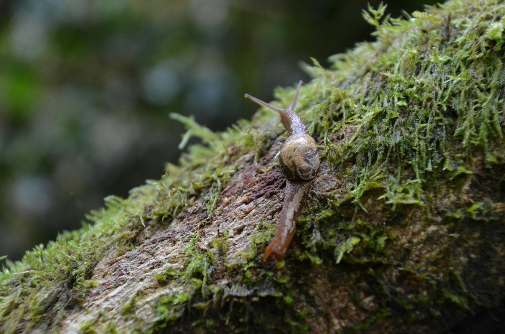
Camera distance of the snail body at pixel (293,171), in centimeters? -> 8.8
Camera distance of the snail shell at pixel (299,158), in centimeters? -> 8.9
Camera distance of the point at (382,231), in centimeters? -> 8.1
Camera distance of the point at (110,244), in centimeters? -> 9.7
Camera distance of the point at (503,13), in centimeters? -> 9.2
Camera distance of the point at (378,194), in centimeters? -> 8.4
